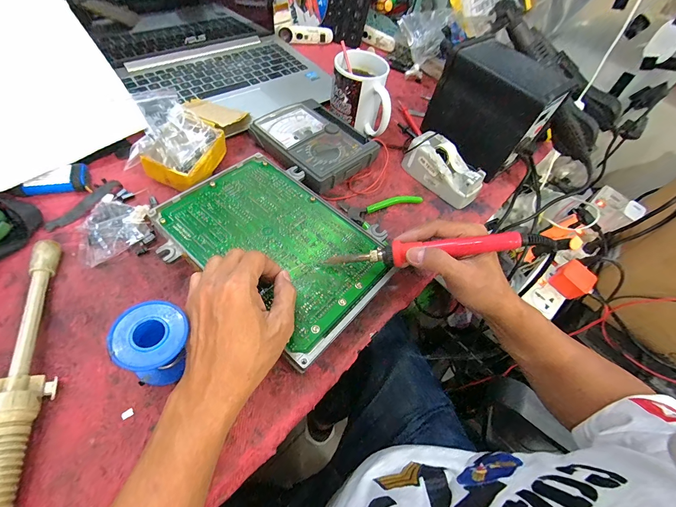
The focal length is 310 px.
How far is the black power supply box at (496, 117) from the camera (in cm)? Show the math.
Edges: (541, 63), (467, 164)
Real span ≈ 19.5 cm
Span in pixels = √((541 - 467)² + (164 - 63)²) = 125 px
Distance = focal length · real span / span in pixels = 310 · 19.5 / 125 = 48.4 cm
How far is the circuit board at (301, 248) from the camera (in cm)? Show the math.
Edges: (209, 178), (353, 320)
Real span ≈ 22.6 cm
Span in pixels = √((353 - 209)² + (320 - 178)²) = 202 px
Distance = focal length · real span / span in pixels = 310 · 22.6 / 202 = 34.7 cm
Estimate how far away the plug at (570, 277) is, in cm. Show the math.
Edges: (559, 267), (589, 293)
Real span ≈ 6.7 cm
Span in pixels = √((589 - 559)² + (293 - 267)²) = 40 px
Distance = focal length · real span / span in pixels = 310 · 6.7 / 40 = 51.9 cm
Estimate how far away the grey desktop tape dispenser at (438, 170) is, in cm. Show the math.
Edges: (411, 141), (478, 194)
Real span ≈ 12.6 cm
Span in pixels = √((478 - 411)² + (194 - 141)²) = 85 px
Distance = focal length · real span / span in pixels = 310 · 12.6 / 85 = 46.0 cm
